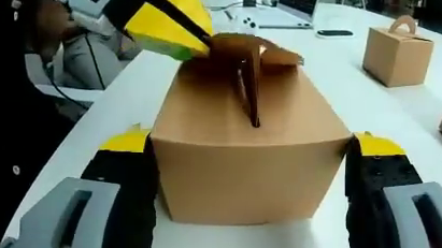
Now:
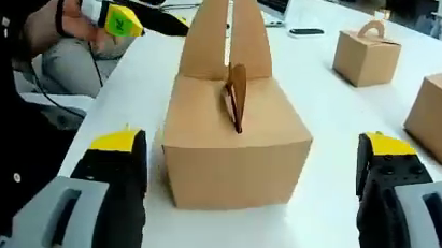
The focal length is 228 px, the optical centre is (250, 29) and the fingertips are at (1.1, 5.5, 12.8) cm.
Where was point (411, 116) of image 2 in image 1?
out of view
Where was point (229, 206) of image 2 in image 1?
[240, 220]
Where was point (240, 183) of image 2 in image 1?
[255, 190]
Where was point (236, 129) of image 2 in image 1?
[251, 121]
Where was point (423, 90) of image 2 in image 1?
out of view
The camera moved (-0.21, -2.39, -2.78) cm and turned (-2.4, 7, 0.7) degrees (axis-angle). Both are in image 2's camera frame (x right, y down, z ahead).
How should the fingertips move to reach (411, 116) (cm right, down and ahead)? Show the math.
Same point in image 1: out of view, so can't triangulate
Estimated depth ≈ 23.8 cm
Right of the camera ≈ 22.1 cm
Down from the camera ≈ 11.9 cm
From the fingertips = (right, down, depth) − fingertips = (22.1, 11.9, 23.8) − (1.1, 5.5, 12.8) = (21.0, 6.4, 11.0) cm
Between the fingers? no
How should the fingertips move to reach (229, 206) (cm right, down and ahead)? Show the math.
Same point in image 1: (240, 220)
Lens distortion: too large to triangulate
Estimated depth ≈ 14.2 cm
Right of the camera ≈ -1.7 cm
Down from the camera ≈ 14.3 cm
From the fingertips = (right, down, depth) − fingertips = (-1.7, 14.3, 14.2) − (1.1, 5.5, 12.8) = (-2.8, 8.8, 1.4) cm
Between the fingers? no
